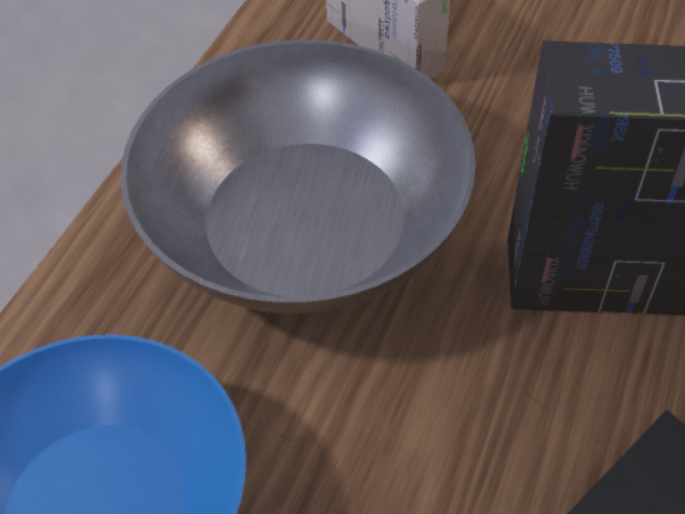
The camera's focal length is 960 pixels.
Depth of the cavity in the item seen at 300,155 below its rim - 0.039 metres
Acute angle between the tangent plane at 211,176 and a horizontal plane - 42 deg
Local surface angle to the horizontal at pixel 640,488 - 0 deg
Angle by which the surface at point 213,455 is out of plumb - 45 deg
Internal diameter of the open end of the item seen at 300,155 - 0.140 metres
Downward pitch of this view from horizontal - 54 deg
